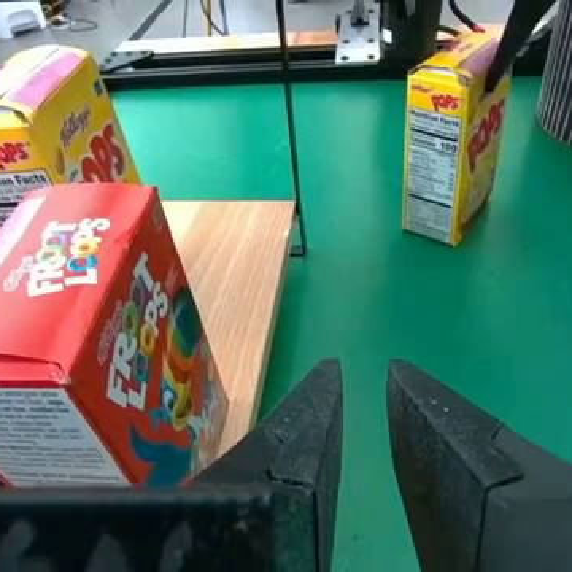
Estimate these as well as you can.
the yellow carton at (456, 113) length estimate: 0.135 meters
distance camera to the yellow carton at (456, 113): 0.307 meters
